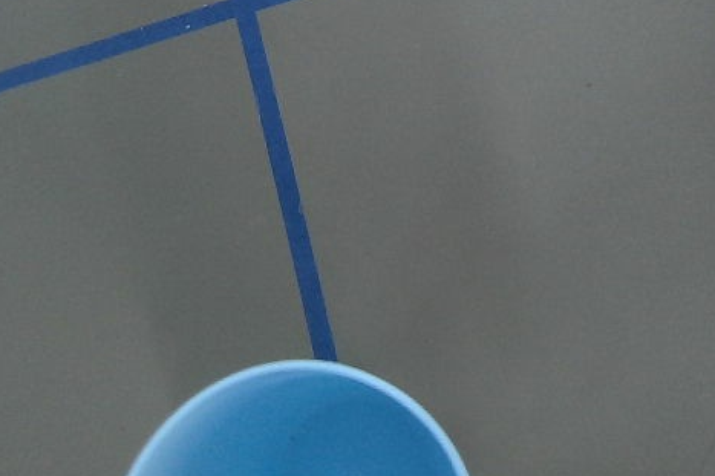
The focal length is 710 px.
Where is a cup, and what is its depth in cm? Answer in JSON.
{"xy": [285, 438], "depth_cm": 21.2}
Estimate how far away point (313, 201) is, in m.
0.324
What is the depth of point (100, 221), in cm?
33.5
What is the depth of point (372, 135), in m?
0.324
